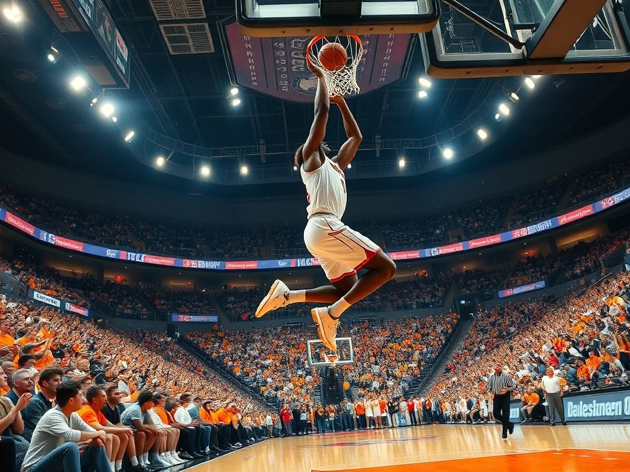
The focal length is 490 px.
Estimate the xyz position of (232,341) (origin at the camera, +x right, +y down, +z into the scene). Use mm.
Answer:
(-4458, 5737, 26994)

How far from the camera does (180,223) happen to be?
3147 centimetres

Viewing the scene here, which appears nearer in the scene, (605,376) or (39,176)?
(605,376)

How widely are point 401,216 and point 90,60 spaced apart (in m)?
22.1

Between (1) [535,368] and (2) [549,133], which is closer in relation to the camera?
(1) [535,368]

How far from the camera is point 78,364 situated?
8277 millimetres

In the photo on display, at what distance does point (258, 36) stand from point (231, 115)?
21.2 metres

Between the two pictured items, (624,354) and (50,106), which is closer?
(624,354)

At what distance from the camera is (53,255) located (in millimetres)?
26630

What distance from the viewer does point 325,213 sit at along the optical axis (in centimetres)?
387

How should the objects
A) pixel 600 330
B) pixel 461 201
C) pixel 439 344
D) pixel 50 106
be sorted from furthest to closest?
pixel 461 201, pixel 439 344, pixel 50 106, pixel 600 330

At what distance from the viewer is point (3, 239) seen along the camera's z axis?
78.7ft

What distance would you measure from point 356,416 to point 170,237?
16.3 metres

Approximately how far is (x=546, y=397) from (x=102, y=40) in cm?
1422

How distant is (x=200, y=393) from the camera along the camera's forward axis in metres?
18.5

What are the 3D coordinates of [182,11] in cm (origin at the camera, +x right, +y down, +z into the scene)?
(-376, -643, 1426)

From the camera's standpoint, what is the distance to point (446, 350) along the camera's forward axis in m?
25.1

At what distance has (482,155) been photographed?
27.7 m

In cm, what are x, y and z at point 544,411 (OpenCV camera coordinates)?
(593, 454, 1247)

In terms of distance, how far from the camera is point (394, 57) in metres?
16.2

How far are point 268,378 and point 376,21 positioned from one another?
21.4m

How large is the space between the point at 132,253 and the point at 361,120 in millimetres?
14026

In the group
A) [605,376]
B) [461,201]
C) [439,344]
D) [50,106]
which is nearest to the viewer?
[605,376]
